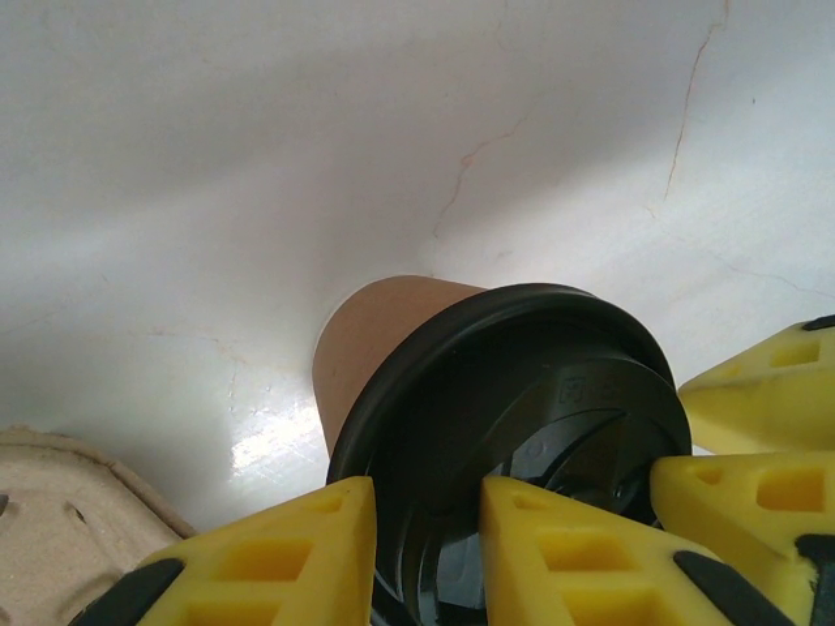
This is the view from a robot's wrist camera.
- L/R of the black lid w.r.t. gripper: right
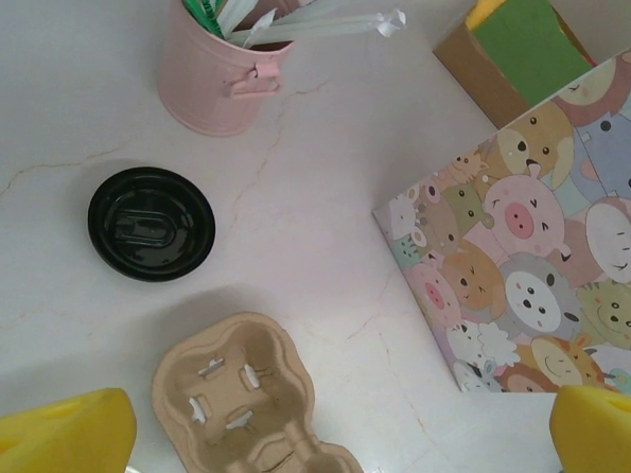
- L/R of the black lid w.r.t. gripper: left
